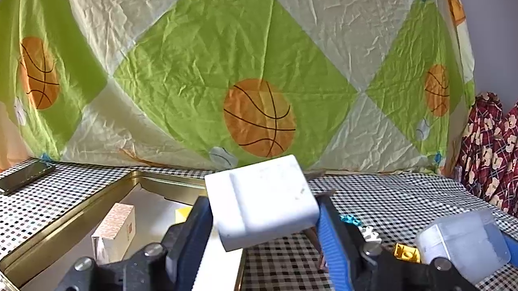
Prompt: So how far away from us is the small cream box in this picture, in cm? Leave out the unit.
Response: 19.1

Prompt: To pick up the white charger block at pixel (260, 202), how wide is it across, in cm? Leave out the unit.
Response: 4.6

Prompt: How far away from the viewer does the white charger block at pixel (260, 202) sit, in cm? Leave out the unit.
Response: 10.8

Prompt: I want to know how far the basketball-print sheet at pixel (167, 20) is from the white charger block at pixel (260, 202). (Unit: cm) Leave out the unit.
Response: 43.9

